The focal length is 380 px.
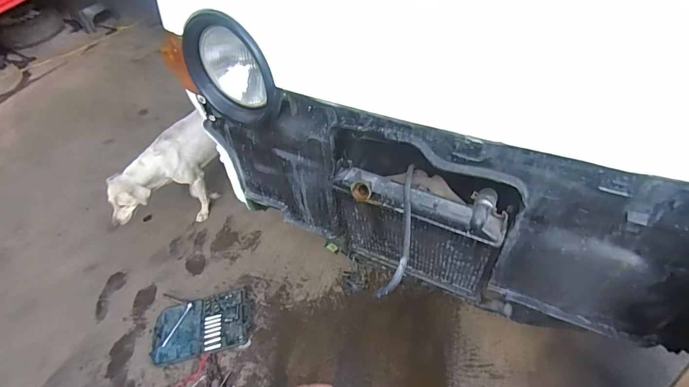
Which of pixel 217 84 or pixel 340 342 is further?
pixel 340 342

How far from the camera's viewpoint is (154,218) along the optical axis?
73.96 inches

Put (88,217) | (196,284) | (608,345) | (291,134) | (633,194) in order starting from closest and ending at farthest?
1. (633,194)
2. (291,134)
3. (608,345)
4. (196,284)
5. (88,217)

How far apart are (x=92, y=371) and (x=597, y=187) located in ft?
5.559

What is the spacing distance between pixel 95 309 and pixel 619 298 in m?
1.761

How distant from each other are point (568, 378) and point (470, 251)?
850 mm

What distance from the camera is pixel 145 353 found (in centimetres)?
143.8

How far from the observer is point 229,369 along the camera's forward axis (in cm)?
138.0

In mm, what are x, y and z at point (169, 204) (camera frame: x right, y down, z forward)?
(-882, 58, 1930)

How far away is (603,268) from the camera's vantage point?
67.0 cm

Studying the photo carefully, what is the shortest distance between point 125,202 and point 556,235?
1.447 m

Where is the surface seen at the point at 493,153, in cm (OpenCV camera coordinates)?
(23.1, -6.2, 59.4)

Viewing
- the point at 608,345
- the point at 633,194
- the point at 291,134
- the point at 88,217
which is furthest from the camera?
the point at 88,217

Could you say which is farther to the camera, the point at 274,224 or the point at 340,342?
the point at 274,224

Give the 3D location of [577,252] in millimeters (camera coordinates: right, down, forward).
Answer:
(411, 104, 678)

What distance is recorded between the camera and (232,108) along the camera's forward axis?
827 millimetres

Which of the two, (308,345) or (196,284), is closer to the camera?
(308,345)

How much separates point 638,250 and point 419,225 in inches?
14.35

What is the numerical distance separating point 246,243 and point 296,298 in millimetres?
365

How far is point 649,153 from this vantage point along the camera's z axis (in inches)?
24.19

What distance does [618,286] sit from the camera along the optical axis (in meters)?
0.674

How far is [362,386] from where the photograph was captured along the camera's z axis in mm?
1312

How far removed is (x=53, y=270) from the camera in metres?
1.706
